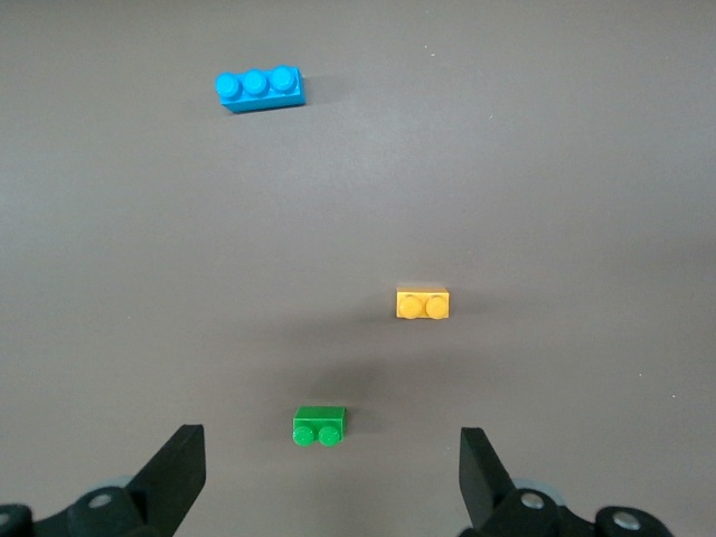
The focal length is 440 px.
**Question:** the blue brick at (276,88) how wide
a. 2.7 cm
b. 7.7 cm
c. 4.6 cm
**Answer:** c

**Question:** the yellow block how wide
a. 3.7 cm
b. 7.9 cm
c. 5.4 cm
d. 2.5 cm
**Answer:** a

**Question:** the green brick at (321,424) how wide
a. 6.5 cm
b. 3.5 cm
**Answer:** a

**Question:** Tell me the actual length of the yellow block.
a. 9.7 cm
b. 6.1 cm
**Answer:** b

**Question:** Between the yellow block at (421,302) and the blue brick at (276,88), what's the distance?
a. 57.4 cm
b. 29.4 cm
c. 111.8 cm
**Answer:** b

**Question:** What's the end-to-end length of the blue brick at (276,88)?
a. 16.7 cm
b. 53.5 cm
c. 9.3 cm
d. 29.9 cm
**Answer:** c

